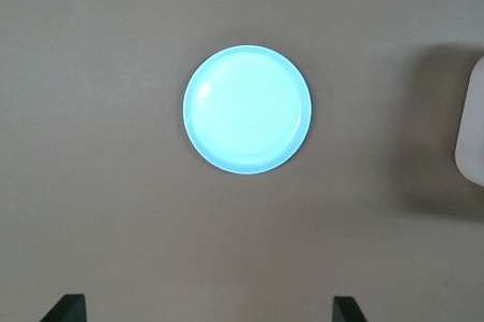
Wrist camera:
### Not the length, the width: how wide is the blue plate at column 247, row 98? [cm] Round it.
About 18 cm

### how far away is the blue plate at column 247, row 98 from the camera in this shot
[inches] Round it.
About 24 in

